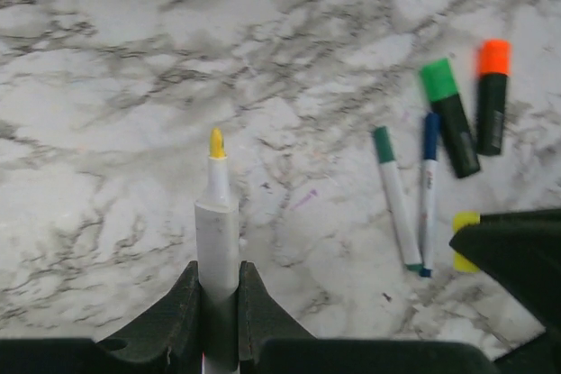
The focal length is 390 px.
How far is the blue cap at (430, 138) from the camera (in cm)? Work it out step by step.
Actual size ≈ 4.1 cm
Edges: (429, 159), (433, 112)
Size in pixels = √((433 − 429)² + (159 − 112)²) = 47 px
Depth = focal length × actual size ÷ size in pixels = 390 × 4.1 ÷ 47 = 34.0 cm
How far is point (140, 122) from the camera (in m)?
0.275
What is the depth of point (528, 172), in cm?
37.3
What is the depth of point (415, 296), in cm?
32.9
